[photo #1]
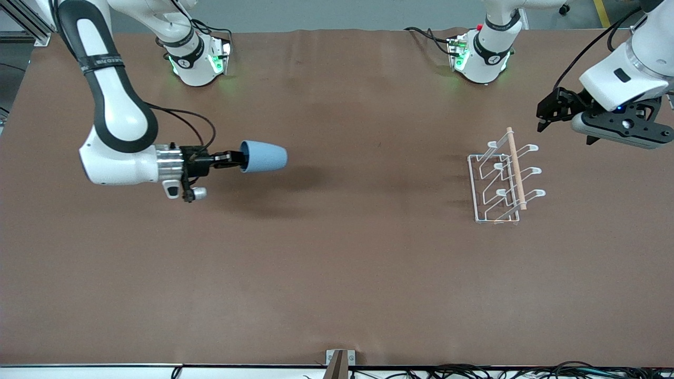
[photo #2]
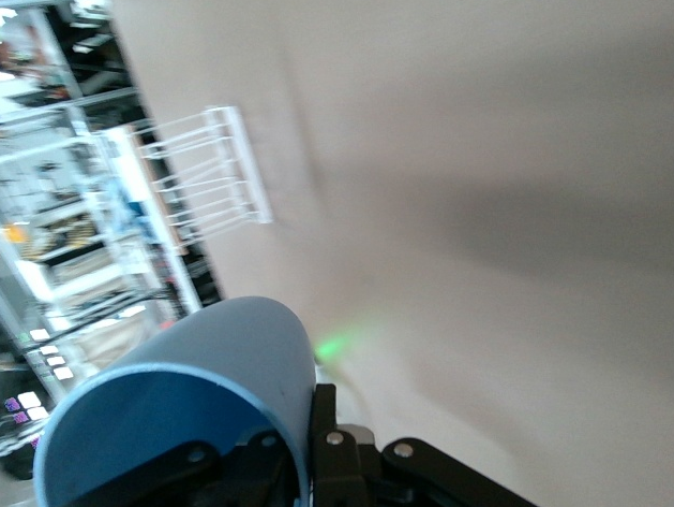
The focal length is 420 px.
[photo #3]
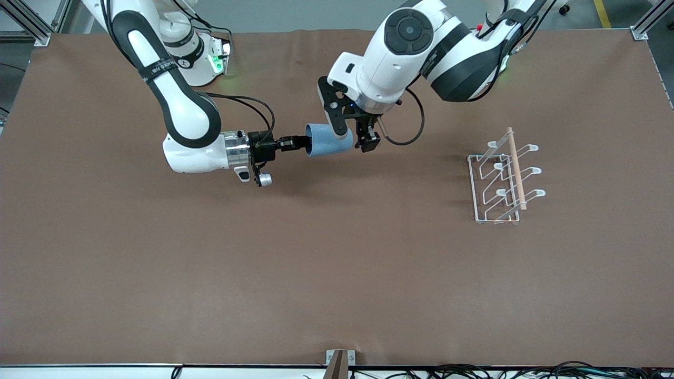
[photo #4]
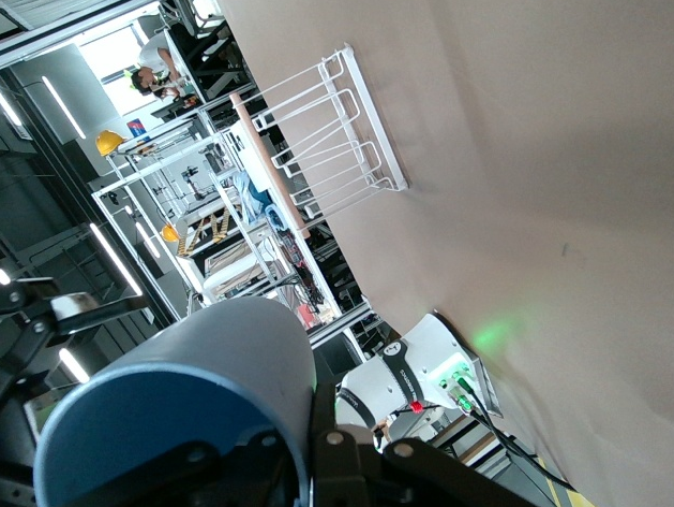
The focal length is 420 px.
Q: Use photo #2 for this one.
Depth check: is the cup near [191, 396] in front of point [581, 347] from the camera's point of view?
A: Yes
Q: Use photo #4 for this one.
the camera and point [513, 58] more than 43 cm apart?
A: No
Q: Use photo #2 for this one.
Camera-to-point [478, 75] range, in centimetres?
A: The distance between the lens and point [478, 75] is 31.7 cm.
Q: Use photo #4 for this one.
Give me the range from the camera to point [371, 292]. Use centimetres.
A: From where the picture was taken, point [371, 292] is about 142.8 cm away.
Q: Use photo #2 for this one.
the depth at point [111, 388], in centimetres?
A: Seen from the camera, point [111, 388] lies at a depth of 13.9 cm.
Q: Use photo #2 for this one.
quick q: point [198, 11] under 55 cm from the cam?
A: No
